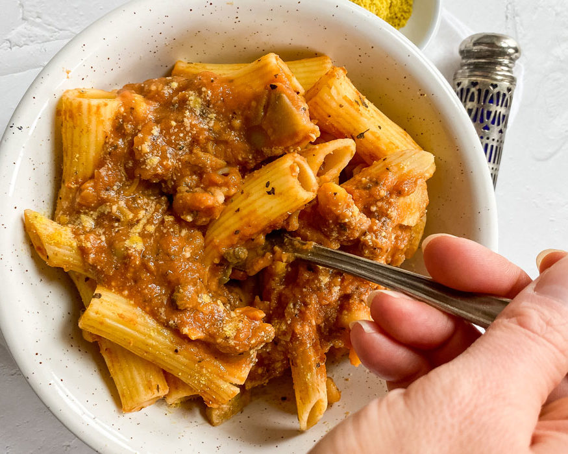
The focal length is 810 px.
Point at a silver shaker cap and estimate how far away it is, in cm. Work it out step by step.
Location: (488, 57)
Edge pixels: (461, 59), (520, 54)
Size in the image = √((520 − 461)² + (59 − 54)²) = 59 px
Real size ≈ 2.2 cm
Distance from the camera = focal length × real size / size in the image = 810 × 2.2 / 59 = 30.2 cm
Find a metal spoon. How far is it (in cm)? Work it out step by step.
Location: (400, 281)
Edge pixels: (277, 240), (497, 314)
Size in the image = √((497 − 277)² + (314 − 240)²) = 232 px
Real size ≈ 6.8 cm
Distance from the camera = focal length × real size / size in the image = 810 × 6.8 / 232 = 23.7 cm
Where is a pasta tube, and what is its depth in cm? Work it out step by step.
Location: (166, 347)
Edge pixels: (88, 306), (237, 388)
Size in the image = √((237 − 88)² + (388 − 306)²) = 170 px
Real size ≈ 4.9 cm
Distance from the camera = focal length × real size / size in the image = 810 × 4.9 / 170 = 23.3 cm
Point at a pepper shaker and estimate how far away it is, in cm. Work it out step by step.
Location: (487, 89)
Edge pixels: (485, 33), (494, 186)
Size in the image = √((494 − 485)² + (186 − 33)²) = 153 px
Real size ≈ 5.8 cm
Distance from the camera = focal length × real size / size in the image = 810 × 5.8 / 153 = 30.7 cm
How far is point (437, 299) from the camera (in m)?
0.231
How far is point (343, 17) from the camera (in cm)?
25.3
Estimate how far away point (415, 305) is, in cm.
23.2
